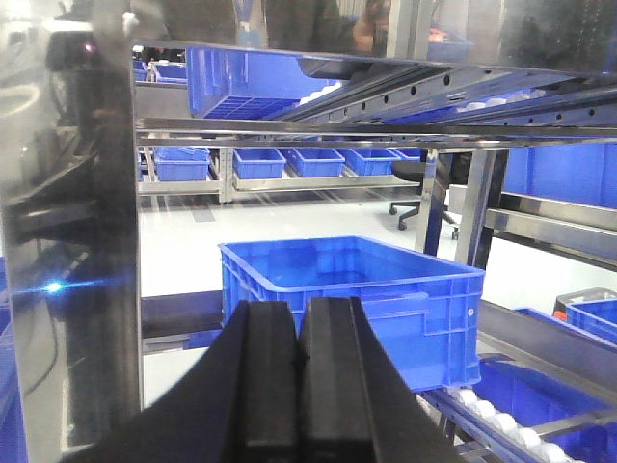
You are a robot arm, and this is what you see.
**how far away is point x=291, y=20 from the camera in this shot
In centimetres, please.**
20.8 cm.

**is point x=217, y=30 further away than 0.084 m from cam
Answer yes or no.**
Yes.

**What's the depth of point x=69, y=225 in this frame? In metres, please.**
0.143 m.

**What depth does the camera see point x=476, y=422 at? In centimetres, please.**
66.1 cm.

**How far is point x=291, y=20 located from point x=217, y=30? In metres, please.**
0.052 m.

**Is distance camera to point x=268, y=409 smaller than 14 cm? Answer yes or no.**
Yes.

